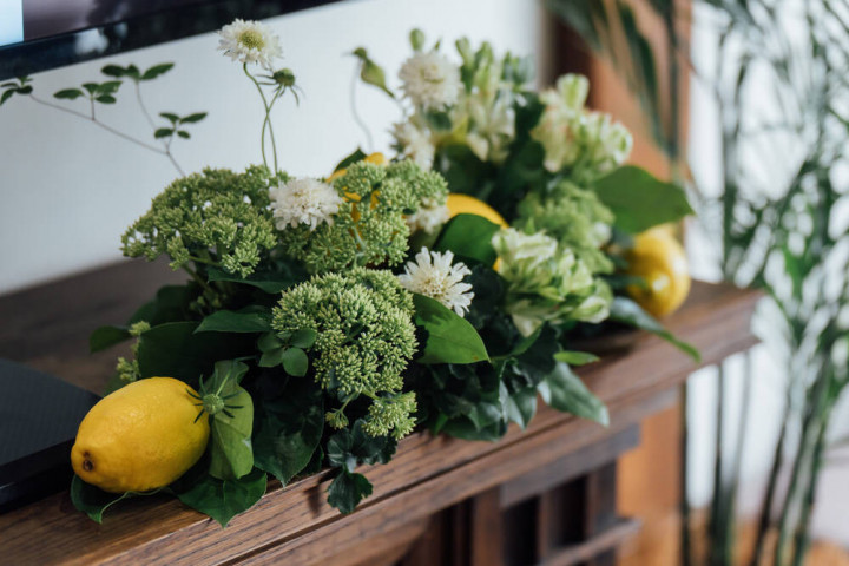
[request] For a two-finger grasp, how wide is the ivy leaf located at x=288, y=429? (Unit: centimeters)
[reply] Around 4.2cm
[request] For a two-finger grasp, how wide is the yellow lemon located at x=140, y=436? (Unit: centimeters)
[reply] Around 6.2cm
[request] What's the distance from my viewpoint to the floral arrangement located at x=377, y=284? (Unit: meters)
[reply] Around 0.851m
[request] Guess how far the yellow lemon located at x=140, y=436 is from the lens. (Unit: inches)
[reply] Around 32.0in
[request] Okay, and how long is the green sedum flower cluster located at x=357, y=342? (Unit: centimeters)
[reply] Around 10.6cm
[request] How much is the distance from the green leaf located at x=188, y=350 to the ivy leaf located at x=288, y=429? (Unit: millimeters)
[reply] Around 84mm
